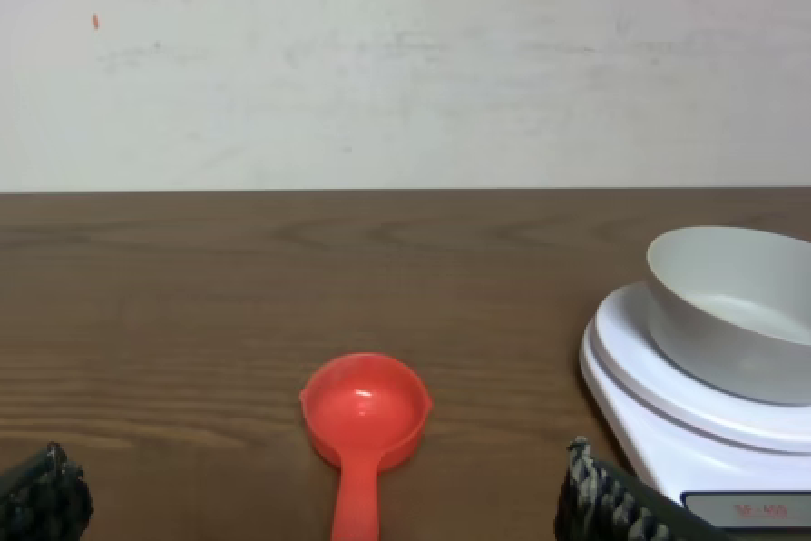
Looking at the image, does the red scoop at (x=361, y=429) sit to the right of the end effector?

yep

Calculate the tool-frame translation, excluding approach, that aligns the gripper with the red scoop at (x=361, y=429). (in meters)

right: 0.02 meters, down: 0.14 meters

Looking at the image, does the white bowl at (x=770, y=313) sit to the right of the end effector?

yep

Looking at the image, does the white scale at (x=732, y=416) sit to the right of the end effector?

yep

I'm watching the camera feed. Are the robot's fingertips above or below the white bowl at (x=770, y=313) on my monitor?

below

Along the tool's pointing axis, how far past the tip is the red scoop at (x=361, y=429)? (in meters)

0.18 meters

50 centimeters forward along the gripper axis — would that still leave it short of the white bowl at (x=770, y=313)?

nope

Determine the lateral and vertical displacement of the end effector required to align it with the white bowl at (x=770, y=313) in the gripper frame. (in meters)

right: 0.26 meters, down: 0.10 meters

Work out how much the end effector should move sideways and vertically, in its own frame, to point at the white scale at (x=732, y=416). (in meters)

right: 0.20 meters, down: 0.11 meters

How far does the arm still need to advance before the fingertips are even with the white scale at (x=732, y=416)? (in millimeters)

157 millimeters

